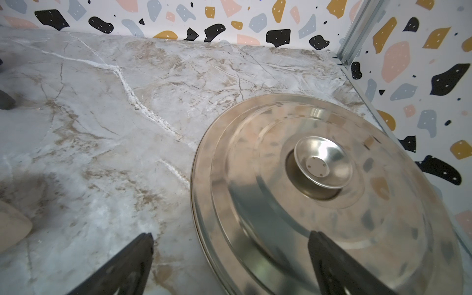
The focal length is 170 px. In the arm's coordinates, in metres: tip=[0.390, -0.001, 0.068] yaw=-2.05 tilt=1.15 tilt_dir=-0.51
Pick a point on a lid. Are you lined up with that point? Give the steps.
Lid: at (255, 204)
Going straight down, the gripper lands at: (228, 255)
Error right in the image ≈ 0.022 m
Error up in the image ≈ 0.035 m
Image right, in the arm's axes = (cos(yaw), sin(yaw)) = (cos(-2.05), sin(-2.05)) = (-0.461, -0.887)
Image up, in the arm's axes = (-sin(yaw), cos(yaw)) = (0.887, -0.461)
Move = error right × image right + error up × image up = 0.022 × (-0.461, -0.887) + 0.035 × (0.887, -0.461) = (0.021, -0.036) m
New position = tip + move = (0.390, -0.001) + (0.021, -0.036) = (0.411, -0.037) m
Length of the move = √(0.021² + (-0.036)²) = 0.042 m
Lined up (within 0.02 m)? 0.042 ≥ 0.02, so no
